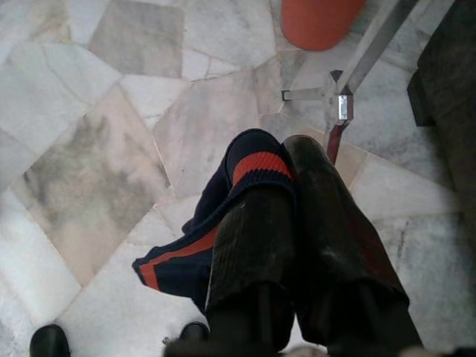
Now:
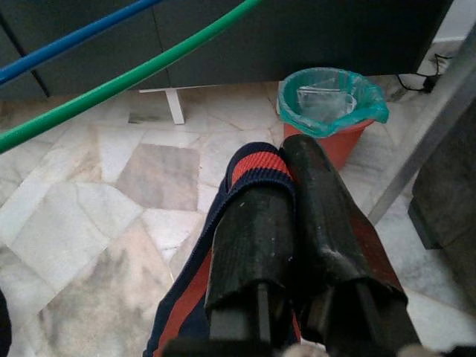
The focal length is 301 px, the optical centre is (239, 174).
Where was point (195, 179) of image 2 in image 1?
[180, 43]
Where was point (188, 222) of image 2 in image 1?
[172, 90]
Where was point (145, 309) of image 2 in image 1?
[129, 173]
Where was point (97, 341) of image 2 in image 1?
[84, 200]
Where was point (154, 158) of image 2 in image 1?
[131, 17]
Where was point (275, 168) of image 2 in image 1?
on the gripper
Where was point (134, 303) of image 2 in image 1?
[118, 167]
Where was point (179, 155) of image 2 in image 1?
[160, 15]
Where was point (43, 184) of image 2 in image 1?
[3, 42]
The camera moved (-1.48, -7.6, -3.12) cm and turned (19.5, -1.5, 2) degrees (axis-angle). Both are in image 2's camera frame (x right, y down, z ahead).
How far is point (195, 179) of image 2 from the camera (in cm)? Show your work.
Match in image 1: (180, 43)
Lens distortion: small
Without the rotation = (180, 43) rotated by (-19.5, 1.5, -2) degrees = (190, 155)
Disparity in y = 155 - 179 = -24 px
Pixels from centre = 155 - 174 = -19 px
Depth = (focal length * move down - pixels from centre * move ahead) / disparity = (301 * (-7.6) - (-19) * (-3.12)) / (-24) = (-2287.6 - 59.28) / (-24) = -2346.88 / (-24) = 97.8 cm
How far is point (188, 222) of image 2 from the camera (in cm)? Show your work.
Match in image 1: (172, 90)
Lens distortion: small
Without the rotation = (172, 90) rotated by (-19.5, 1.5, -2) degrees = (181, 197)
Disparity in y = 197 - 222 = -25 px
Pixels from centre = 197 - 174 = 23 px
Depth = (focal length * move down - pixels from centre * move ahead) / disparity = (301 * (-7.6) - 23 * (-3.12)) / (-25) = (-2287.6 - (-71.76)) / (-25) = -2215.84 / (-25) = 88.6 cm
